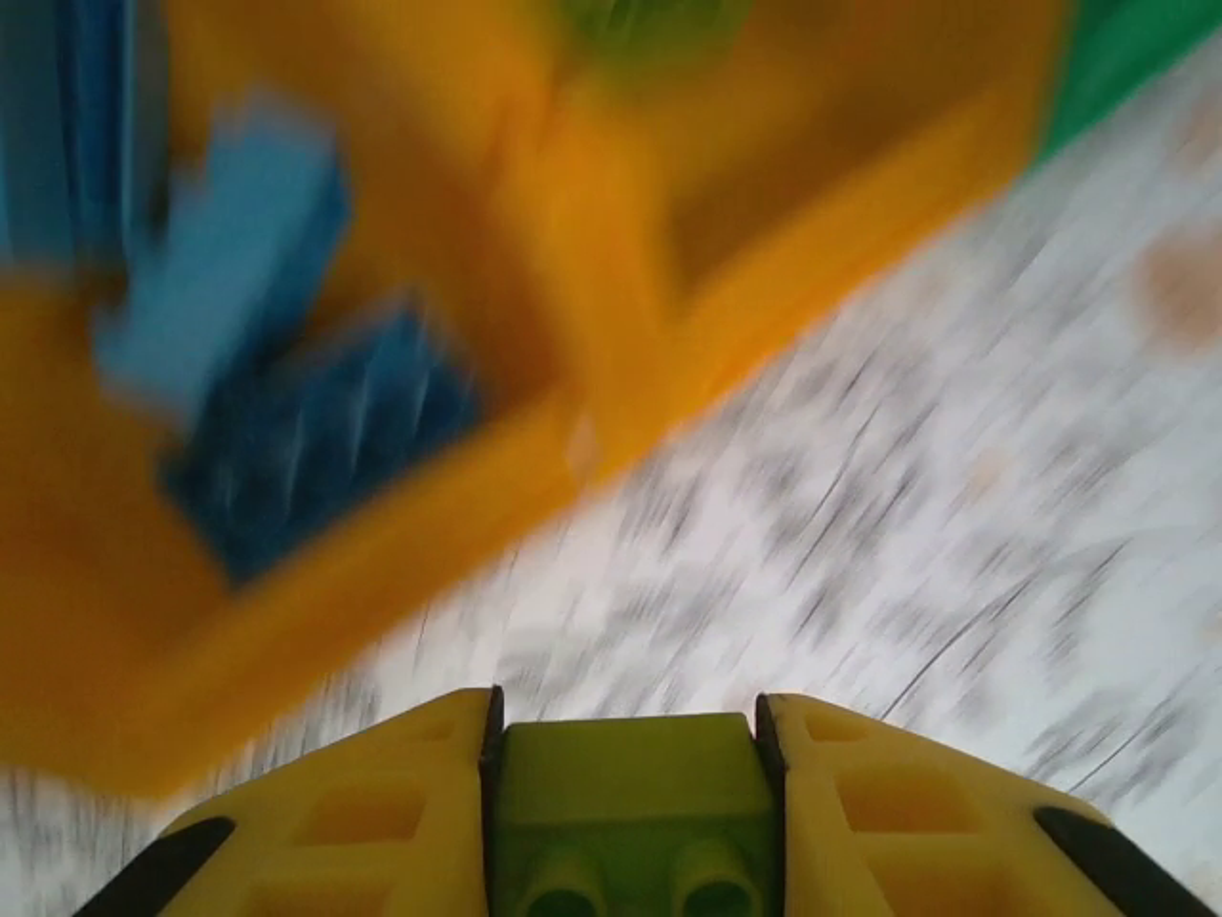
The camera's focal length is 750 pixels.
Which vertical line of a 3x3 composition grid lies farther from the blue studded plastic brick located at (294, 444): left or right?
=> right
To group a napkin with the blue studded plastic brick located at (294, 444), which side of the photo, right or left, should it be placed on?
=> left
